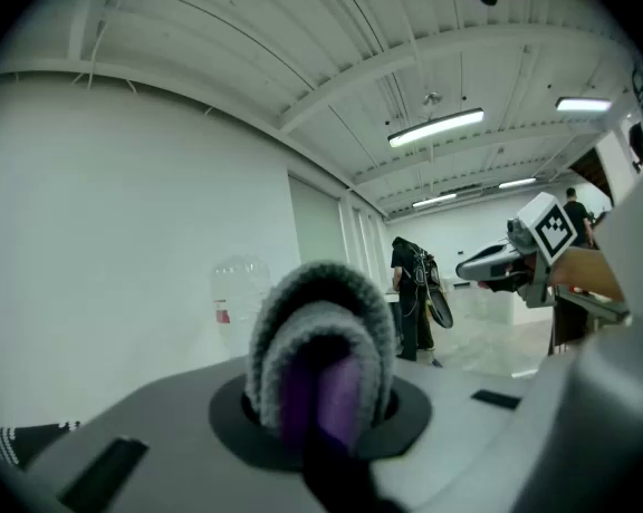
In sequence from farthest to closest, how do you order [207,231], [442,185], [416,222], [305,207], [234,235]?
[416,222] > [442,185] > [305,207] > [234,235] > [207,231]

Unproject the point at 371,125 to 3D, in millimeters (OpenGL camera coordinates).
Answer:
(631, 1653, -1781)

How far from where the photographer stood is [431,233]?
460.3 cm

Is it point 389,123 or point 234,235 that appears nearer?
point 234,235

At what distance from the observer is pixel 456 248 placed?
4.22 m

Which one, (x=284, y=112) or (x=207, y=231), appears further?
(x=284, y=112)

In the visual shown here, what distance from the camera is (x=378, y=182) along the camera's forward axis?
3.32 m

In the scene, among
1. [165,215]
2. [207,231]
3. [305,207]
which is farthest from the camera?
[305,207]

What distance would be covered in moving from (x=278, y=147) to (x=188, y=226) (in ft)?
4.68

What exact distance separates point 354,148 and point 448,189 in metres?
2.85

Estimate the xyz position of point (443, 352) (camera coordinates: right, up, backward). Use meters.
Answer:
(1.503, -1.163, -1.620)

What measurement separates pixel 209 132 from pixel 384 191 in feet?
12.18

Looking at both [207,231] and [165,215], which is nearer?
[165,215]

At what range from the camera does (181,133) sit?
2.803ft

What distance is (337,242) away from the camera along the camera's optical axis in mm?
2757

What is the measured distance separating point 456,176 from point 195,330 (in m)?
5.23

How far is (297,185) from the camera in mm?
2166

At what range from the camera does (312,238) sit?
2.19 meters

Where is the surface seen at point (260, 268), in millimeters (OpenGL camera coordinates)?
(-285, -54, -758)

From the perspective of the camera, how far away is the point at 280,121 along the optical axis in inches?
57.12

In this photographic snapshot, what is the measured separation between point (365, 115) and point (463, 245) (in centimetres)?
459.2

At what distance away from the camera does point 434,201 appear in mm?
3792

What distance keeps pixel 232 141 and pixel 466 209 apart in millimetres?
5779
